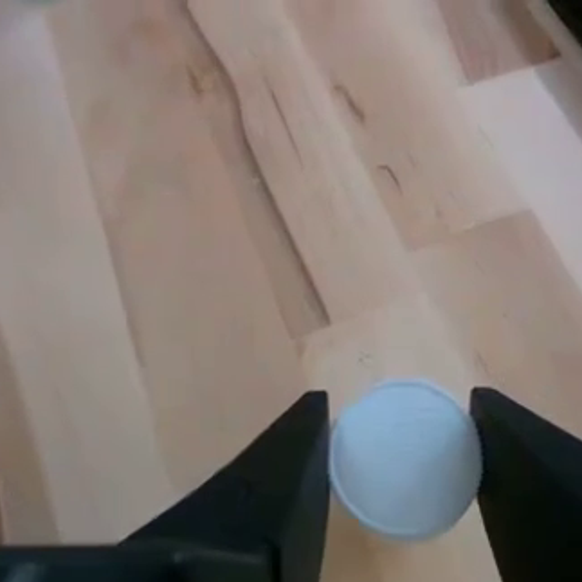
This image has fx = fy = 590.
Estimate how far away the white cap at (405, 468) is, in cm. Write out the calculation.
Actual size ≈ 2.6 cm
Edges: (405, 381), (405, 539)
Size in the image = 539 − 381 = 158 px
Distance from the camera = focal length × actual size / size in the image = 590 × 2.6 / 158 = 9.7 cm
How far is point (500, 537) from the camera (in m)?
0.09
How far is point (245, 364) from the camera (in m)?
0.17
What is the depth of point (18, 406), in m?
0.17
